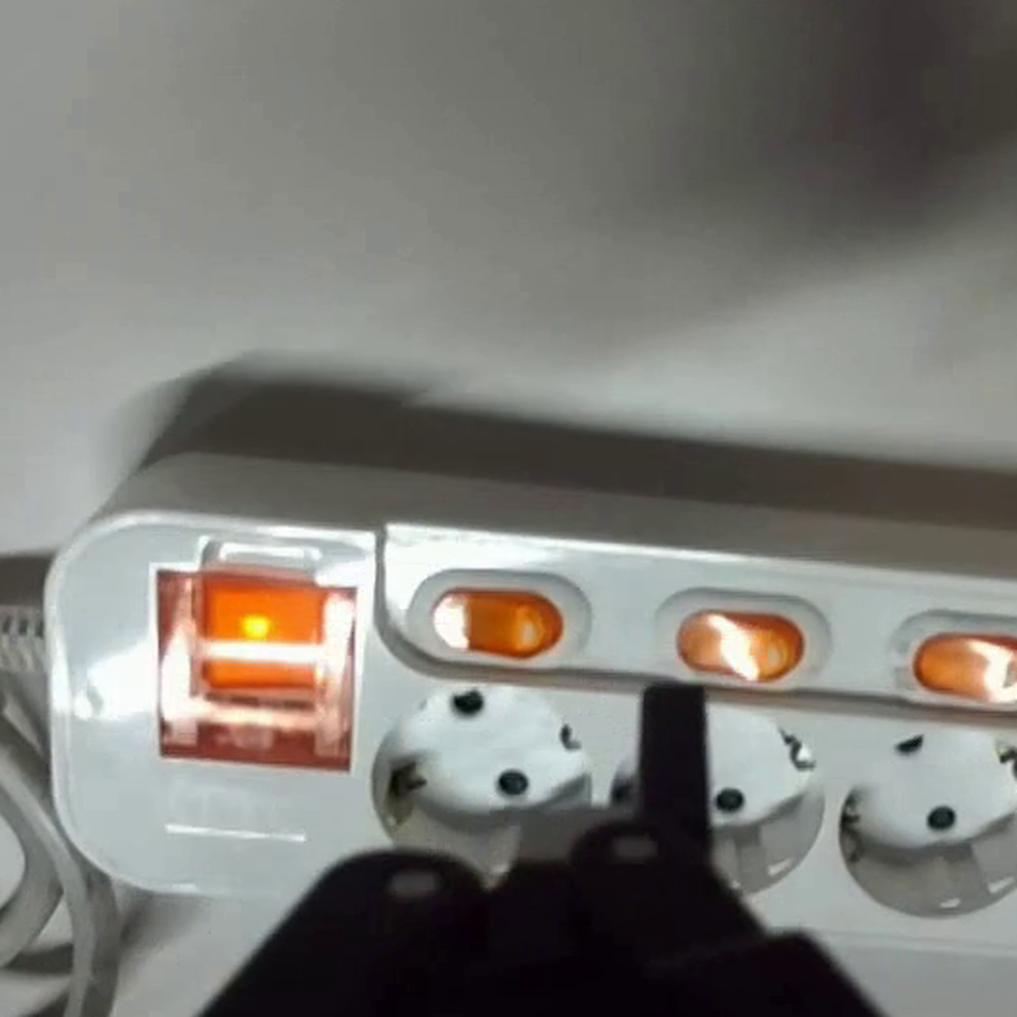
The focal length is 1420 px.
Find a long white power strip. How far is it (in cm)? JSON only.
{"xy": [360, 644], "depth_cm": 24.1}
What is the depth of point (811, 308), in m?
0.260
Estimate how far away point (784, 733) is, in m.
0.256
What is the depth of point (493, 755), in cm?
26.8
